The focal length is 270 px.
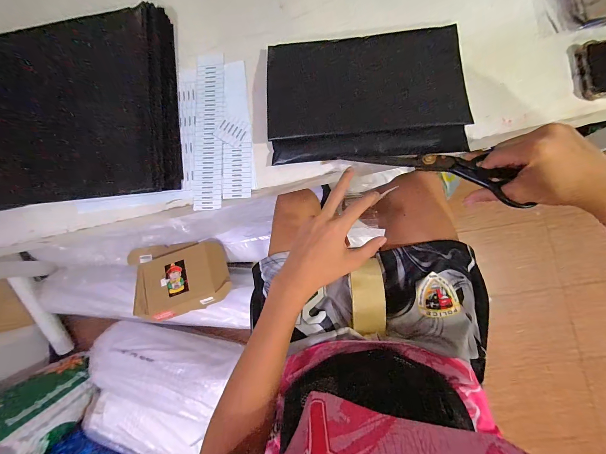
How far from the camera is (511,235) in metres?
1.233

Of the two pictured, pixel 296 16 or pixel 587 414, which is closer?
pixel 296 16

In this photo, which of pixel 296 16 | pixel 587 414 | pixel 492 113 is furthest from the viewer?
pixel 587 414

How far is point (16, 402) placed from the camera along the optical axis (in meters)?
0.954

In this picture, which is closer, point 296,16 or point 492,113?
point 492,113

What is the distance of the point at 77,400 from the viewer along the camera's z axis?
110.3 centimetres

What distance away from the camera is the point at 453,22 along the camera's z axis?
386 millimetres

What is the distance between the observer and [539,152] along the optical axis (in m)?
0.279

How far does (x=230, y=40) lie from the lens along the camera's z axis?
0.436m

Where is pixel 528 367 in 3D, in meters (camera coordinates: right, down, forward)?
(0.980, 0.612, 1.173)

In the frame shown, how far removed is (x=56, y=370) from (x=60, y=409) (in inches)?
5.92

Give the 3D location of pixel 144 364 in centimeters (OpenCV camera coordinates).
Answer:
(-63.9, 55.6, 108.9)

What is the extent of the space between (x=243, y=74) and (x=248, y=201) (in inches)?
24.33

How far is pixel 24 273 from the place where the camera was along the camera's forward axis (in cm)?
114.5

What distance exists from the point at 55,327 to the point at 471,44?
1.816 m

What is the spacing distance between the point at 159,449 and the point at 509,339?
155.2 centimetres

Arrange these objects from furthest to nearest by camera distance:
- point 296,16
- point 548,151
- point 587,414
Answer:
1. point 587,414
2. point 296,16
3. point 548,151

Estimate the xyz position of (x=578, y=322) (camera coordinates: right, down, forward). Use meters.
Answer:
(1.125, 0.390, 1.101)

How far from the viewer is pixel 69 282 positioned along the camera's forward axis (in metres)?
1.125

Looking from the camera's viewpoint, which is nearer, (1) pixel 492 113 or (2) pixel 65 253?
(1) pixel 492 113

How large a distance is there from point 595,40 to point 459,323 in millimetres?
424

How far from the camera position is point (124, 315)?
124.8 centimetres

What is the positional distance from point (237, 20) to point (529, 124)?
1.540ft
